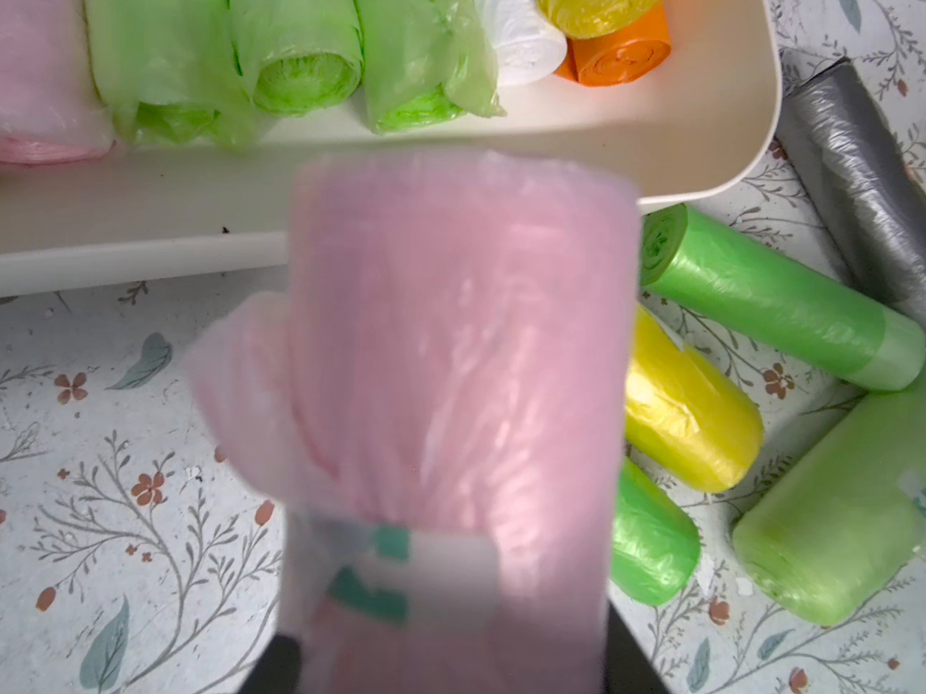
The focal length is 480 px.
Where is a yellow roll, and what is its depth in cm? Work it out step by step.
Location: (695, 425)
Opposite edges: (644, 452), (712, 365)
Apparent size = √((712 − 644)² + (452 − 365)²) = 110 px
True size ≈ 4.6 cm
Depth = focal length × true size ÷ apparent size = 480 × 4.6 ÷ 110 = 20.1 cm
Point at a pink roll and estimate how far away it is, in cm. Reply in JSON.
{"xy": [9, 98], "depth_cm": 15.7}
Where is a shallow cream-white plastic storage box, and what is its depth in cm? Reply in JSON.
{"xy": [700, 134], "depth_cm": 21.5}
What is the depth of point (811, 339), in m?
0.233
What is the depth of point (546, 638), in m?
0.063
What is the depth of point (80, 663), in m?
0.186
